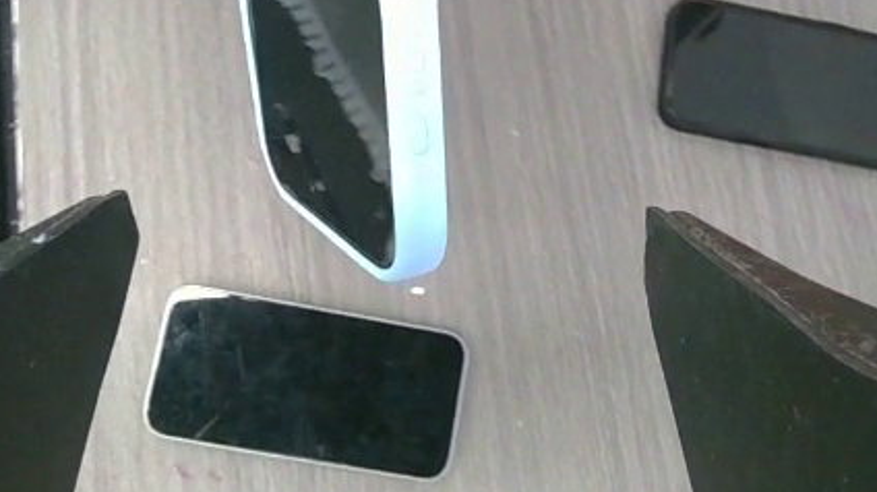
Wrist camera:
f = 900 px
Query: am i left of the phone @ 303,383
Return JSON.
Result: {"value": false}
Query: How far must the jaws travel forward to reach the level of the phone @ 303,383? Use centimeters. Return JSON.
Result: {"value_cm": 9.3}
